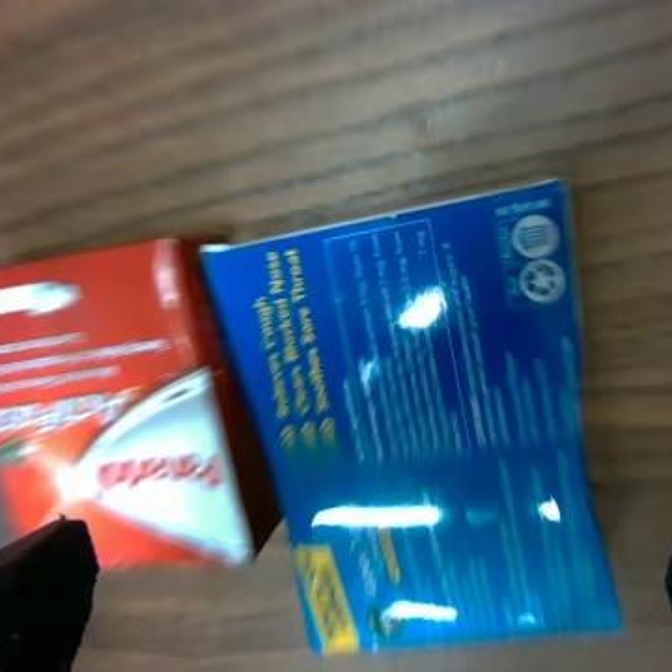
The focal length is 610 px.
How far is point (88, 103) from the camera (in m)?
0.17
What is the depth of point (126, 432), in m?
0.16
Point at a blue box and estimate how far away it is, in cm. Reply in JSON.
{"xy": [398, 314], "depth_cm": 13.6}
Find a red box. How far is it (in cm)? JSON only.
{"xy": [120, 437], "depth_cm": 15.7}
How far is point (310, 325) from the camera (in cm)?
14.0
